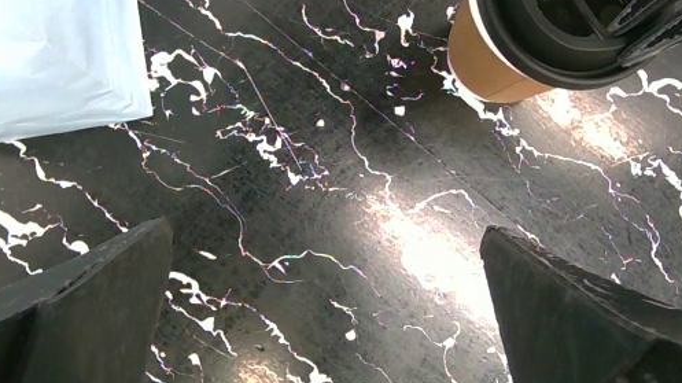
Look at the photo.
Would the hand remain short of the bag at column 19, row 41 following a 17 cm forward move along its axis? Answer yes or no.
no
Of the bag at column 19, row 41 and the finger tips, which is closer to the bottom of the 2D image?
the finger tips
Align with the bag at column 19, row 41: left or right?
left
